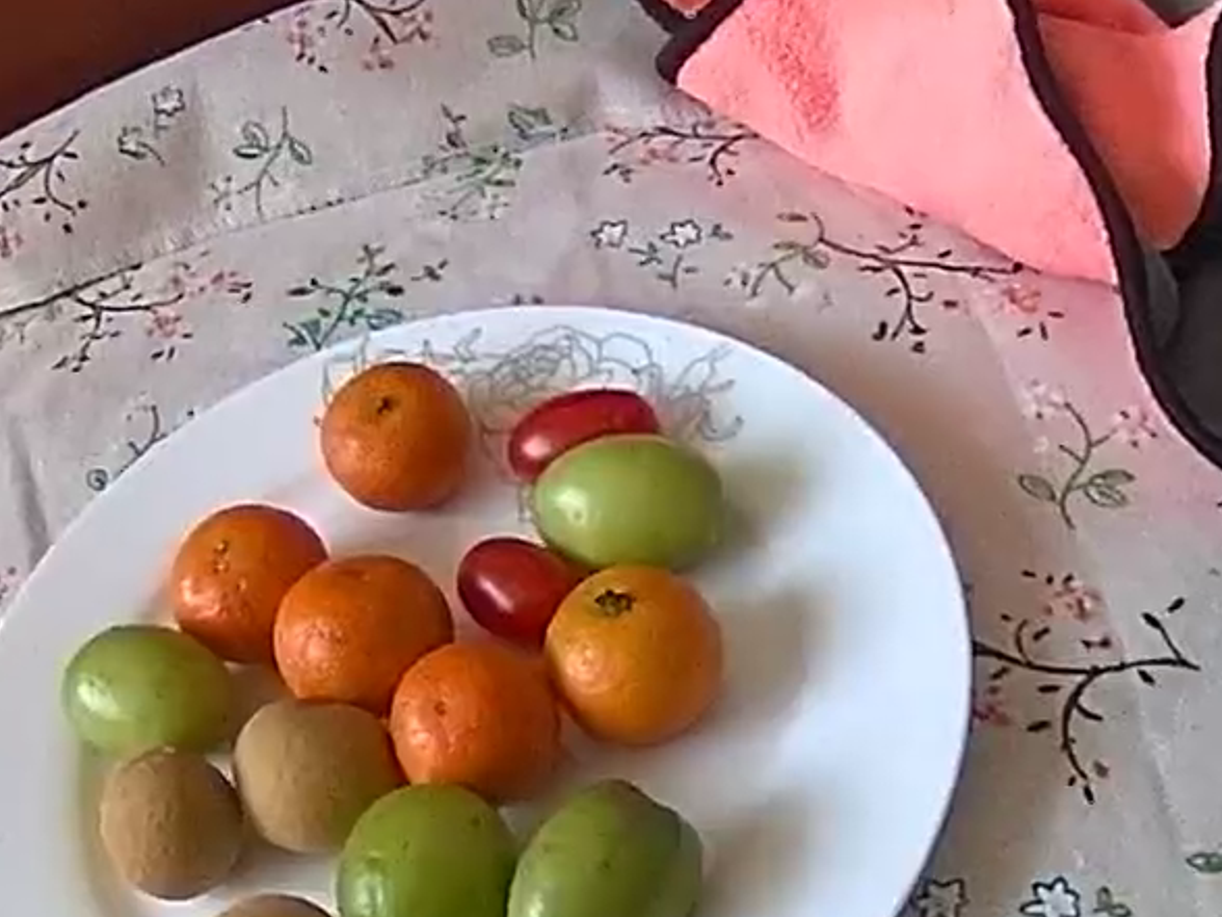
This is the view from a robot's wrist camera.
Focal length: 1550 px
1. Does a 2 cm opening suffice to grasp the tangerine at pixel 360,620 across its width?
no
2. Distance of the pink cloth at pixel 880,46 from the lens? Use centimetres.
39 cm
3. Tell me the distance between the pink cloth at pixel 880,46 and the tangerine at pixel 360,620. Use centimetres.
21 cm
